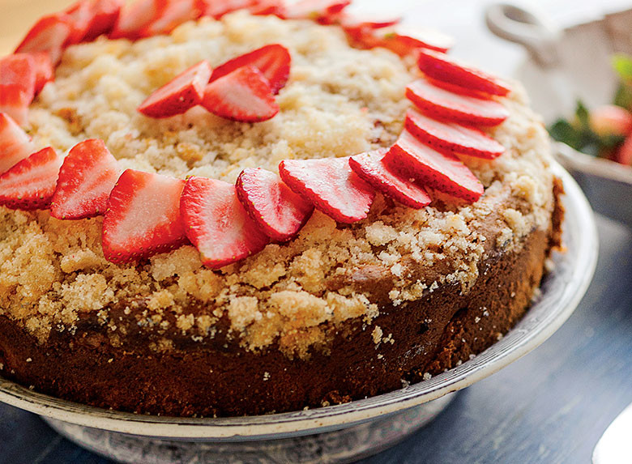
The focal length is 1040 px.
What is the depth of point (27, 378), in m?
0.347
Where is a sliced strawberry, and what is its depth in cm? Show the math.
Position in the image: (454, 104)
Edges: (406, 91), (506, 118)
Size in pixels = sqrt((506 - 406)^2 + (118 - 91)^2) = 104 px
True size: about 3.8 cm
Distance from the camera = focal length * true size / size in pixels = 1040 * 3.8 / 104 = 38.0 cm
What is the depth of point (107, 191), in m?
0.346
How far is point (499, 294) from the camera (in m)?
0.362
